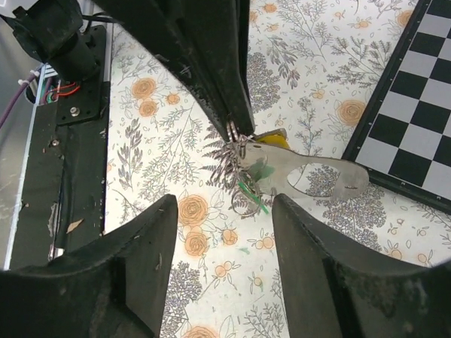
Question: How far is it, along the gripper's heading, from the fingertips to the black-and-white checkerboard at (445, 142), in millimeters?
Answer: 162 millimeters.

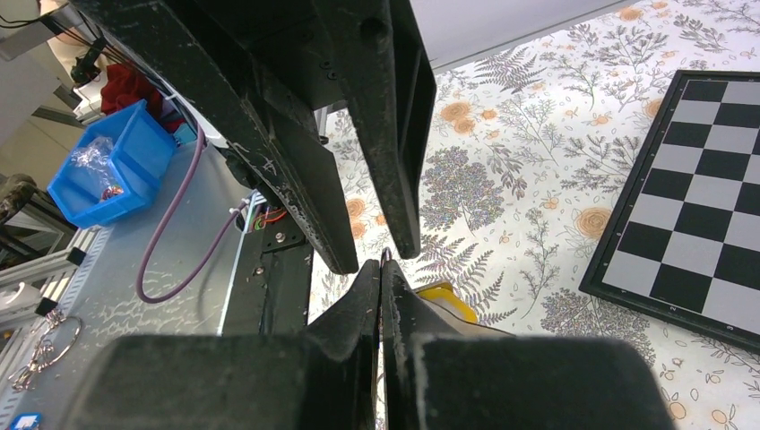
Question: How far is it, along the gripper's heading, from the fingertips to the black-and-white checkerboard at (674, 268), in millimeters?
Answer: 96 millimeters.

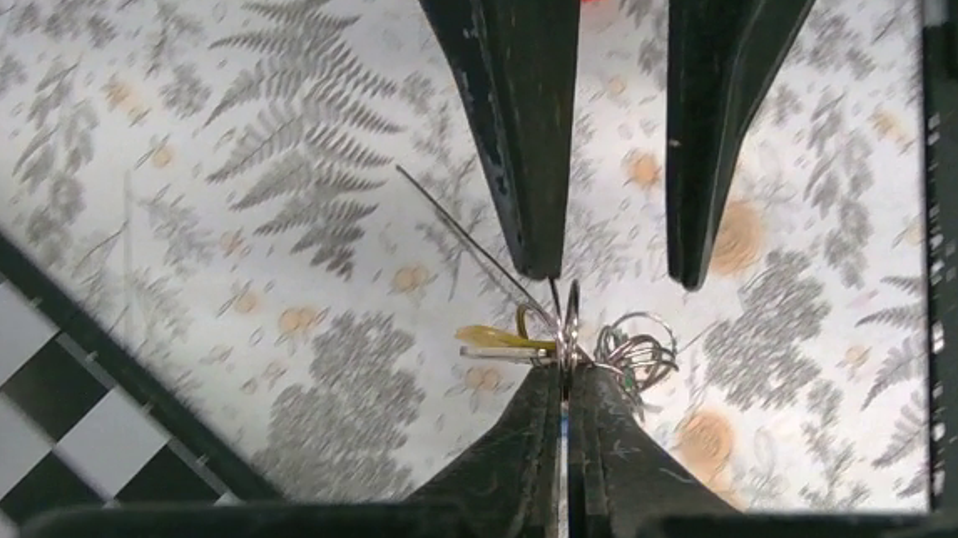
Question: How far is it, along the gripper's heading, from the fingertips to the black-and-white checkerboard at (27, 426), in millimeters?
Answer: 78 millimeters.

